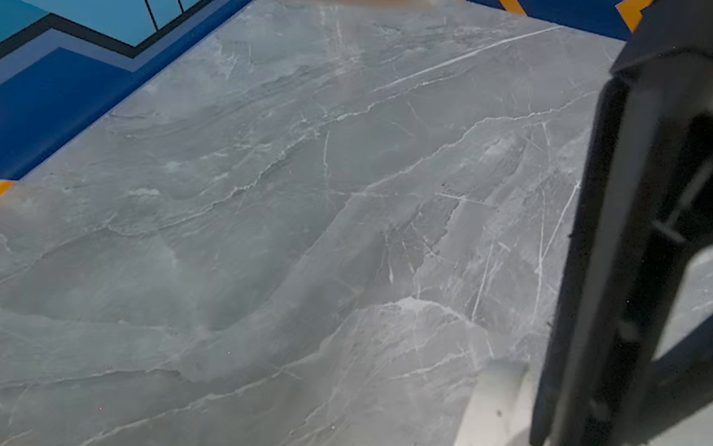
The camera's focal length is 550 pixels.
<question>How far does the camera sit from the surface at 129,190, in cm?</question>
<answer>46.7 centimeters</answer>
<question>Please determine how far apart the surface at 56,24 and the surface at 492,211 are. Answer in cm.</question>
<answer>39.5 centimeters</answer>
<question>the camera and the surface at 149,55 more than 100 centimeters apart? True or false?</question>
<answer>false</answer>
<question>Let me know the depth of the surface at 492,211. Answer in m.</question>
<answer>0.415 meters</answer>
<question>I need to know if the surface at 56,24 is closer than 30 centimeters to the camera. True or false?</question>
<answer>false</answer>
